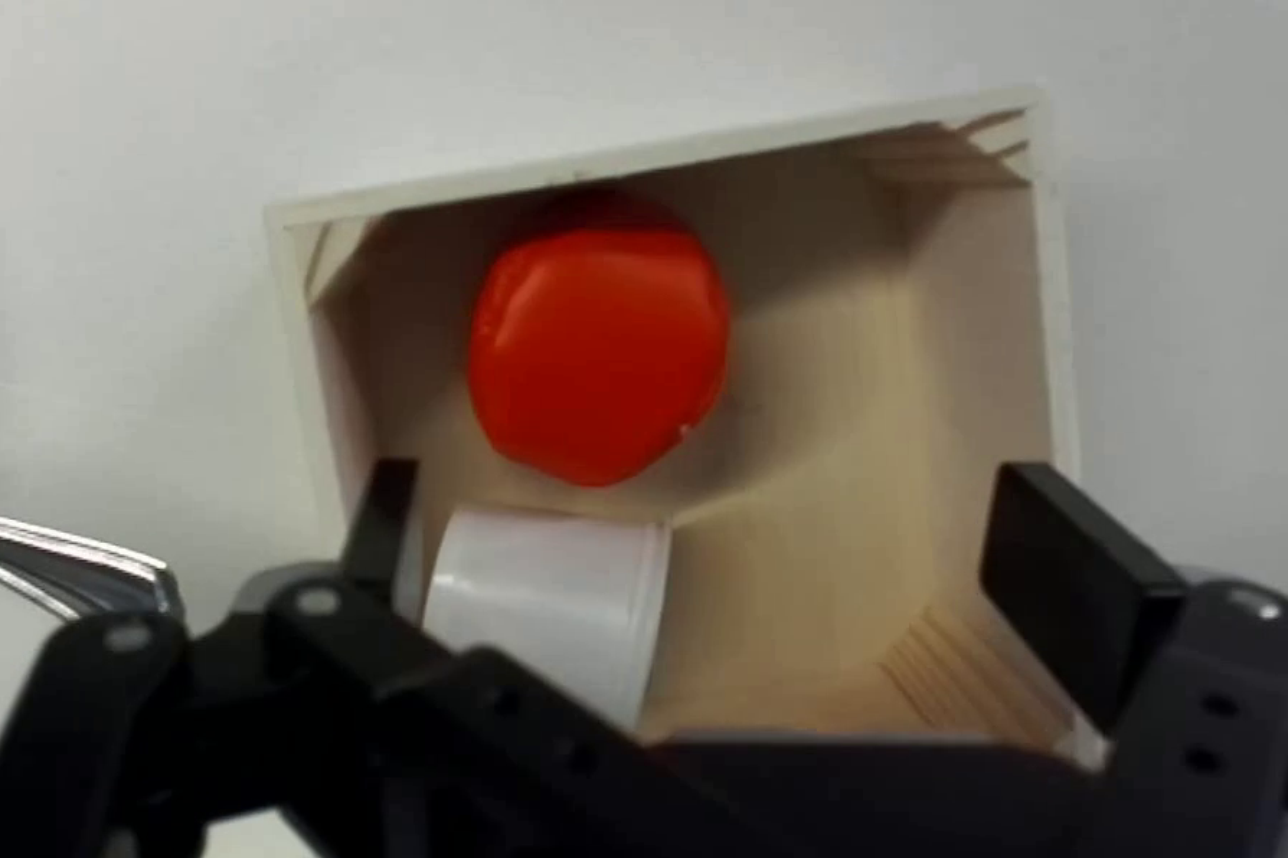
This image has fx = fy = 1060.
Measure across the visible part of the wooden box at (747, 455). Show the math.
Real size ≈ 13.1 cm
Edges: (323, 513), (1073, 412)
Apparent size = √((1073 − 323)² + (513 − 412)²) = 757 px
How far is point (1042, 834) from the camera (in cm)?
8.4
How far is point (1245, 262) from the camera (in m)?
0.238
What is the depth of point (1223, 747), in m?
0.086
